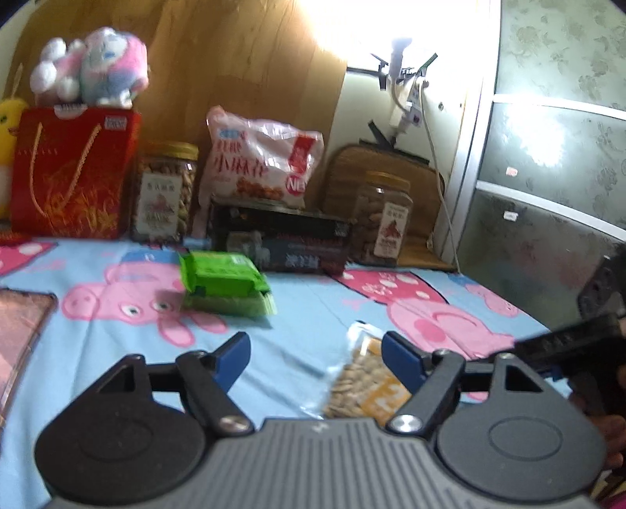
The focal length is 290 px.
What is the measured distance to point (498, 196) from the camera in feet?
2.09

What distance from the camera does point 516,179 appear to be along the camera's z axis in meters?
0.58

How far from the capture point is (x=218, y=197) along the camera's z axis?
14.85 inches

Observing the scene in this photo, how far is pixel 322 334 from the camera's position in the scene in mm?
264

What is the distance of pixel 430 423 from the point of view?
0.06 m

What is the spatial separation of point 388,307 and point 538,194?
1.708 feet

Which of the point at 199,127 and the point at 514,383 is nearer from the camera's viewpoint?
the point at 514,383

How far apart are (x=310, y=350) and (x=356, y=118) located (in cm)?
54.2

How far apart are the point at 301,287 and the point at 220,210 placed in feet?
0.45

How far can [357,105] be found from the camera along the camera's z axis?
57.5cm

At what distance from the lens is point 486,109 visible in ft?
2.09

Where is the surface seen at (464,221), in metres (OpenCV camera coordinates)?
(0.399, -0.134, 0.730)

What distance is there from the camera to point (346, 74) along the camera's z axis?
1.756 feet

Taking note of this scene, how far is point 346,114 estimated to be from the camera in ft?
1.88

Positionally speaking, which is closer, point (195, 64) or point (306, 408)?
point (306, 408)

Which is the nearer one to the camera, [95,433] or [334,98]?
[95,433]

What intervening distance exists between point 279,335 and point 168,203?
274mm

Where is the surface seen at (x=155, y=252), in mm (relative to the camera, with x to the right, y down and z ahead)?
(-223, -23, 350)

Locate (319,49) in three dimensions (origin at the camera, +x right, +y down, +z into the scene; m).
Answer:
(-0.001, -0.457, 0.478)

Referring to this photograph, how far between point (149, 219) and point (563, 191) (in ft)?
2.68

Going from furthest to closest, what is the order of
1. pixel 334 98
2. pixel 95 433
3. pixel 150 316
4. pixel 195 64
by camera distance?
pixel 334 98
pixel 195 64
pixel 150 316
pixel 95 433

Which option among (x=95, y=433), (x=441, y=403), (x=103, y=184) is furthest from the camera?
(x=103, y=184)

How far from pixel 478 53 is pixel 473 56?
0.077 feet
